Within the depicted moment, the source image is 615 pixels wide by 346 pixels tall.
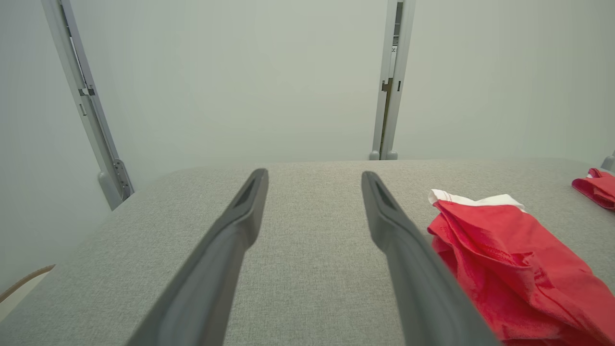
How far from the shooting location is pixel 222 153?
0.890 m

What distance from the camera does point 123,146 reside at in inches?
33.61

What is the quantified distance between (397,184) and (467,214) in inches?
6.86

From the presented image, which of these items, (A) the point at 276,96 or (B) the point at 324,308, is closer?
(B) the point at 324,308

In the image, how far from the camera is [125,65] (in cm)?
73.9

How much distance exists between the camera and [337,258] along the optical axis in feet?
0.900

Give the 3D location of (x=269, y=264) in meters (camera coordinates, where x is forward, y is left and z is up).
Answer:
(0.269, 0.044, -0.115)

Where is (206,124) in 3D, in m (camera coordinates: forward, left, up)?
(0.841, 0.361, 0.144)

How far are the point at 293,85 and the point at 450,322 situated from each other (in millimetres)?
813

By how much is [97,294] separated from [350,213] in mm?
317

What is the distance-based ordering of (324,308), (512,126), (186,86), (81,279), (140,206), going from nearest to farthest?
(324,308), (81,279), (140,206), (186,86), (512,126)

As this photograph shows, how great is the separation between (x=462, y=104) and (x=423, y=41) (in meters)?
0.277

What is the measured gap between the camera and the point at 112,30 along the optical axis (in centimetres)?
69.4

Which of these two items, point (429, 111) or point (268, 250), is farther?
point (429, 111)

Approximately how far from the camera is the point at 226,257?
6.6cm

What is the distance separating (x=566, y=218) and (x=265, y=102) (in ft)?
2.563

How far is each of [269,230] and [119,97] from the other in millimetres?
814

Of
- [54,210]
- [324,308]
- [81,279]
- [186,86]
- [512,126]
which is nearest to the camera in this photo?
[324,308]

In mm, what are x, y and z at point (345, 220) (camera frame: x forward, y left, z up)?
(330, -54, -79)

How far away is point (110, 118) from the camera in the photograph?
808mm

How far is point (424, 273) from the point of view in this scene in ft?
0.210

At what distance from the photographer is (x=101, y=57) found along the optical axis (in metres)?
0.722
